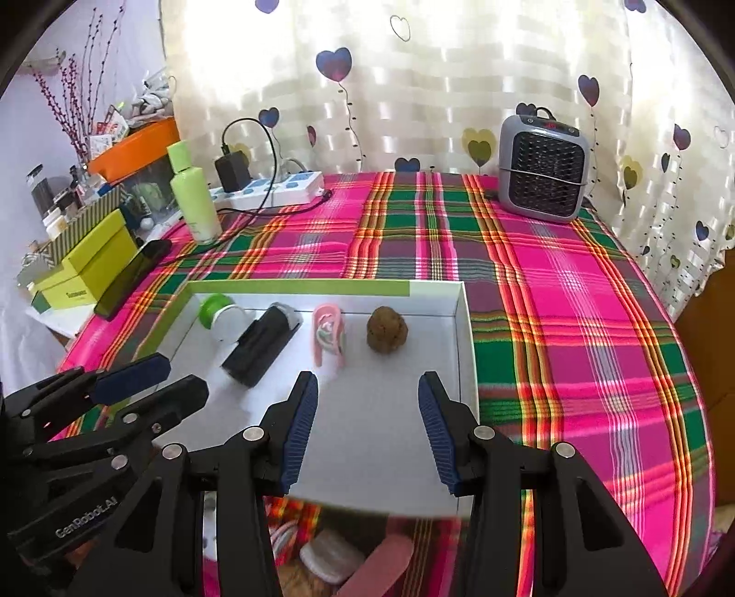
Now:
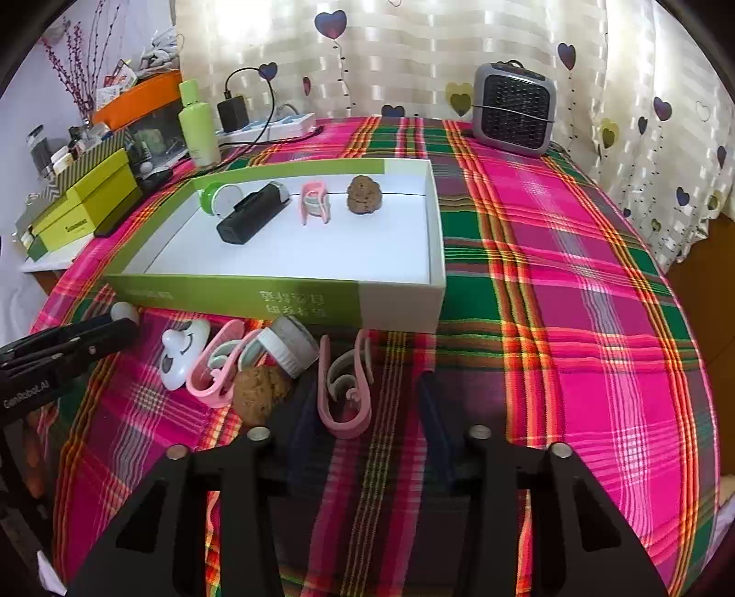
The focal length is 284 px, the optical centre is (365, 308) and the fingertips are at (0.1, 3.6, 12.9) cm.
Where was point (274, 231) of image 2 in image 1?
[284, 368]
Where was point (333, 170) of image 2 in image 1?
[348, 290]
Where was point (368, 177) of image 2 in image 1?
[391, 309]
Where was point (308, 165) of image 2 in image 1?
[318, 280]
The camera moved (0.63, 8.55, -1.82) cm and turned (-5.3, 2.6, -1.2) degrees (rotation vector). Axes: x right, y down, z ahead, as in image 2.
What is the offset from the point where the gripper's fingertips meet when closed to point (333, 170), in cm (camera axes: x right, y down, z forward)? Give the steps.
Same point in image 1: (348, 290)
Lens distortion: too large to triangulate
Depth by eye ~ 22.0 cm
Right of the camera ~ -2.7 cm
Down from the camera ~ -11.7 cm
Offset = (right, down, depth) - fingertips = (-2.7, -11.7, 22.0) - (0.1, 3.6, 12.9) = (-2.8, -15.3, 9.1) cm
Between the fingers? no
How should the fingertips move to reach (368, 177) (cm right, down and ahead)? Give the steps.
Same point in image 1: (391, 309)
Lens distortion: too large to triangulate
Depth by eye ~ 20.0 cm
Right of the camera ~ 0.2 cm
Down from the camera ~ -10.0 cm
Offset = (right, down, depth) - fingertips = (0.2, -10.0, 20.0) - (0.1, 3.6, 12.9) = (0.1, -13.6, 7.1) cm
Between the fingers? no
